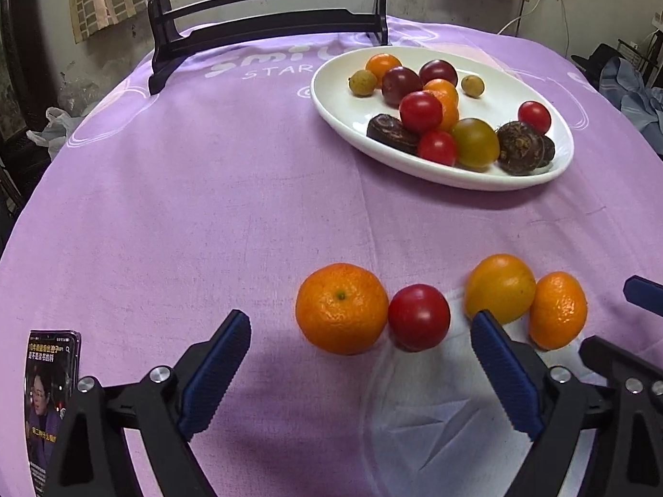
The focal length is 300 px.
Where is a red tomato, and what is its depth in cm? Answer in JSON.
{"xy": [418, 317], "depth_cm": 13.0}
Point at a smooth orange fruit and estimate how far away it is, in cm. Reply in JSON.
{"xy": [500, 287], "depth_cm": 13.0}
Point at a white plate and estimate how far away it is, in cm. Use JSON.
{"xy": [509, 178], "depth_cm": 16.7}
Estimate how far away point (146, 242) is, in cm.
16.9
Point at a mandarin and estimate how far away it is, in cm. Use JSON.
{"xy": [341, 308], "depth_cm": 12.4}
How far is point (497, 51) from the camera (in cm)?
39.1
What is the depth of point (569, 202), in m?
0.210
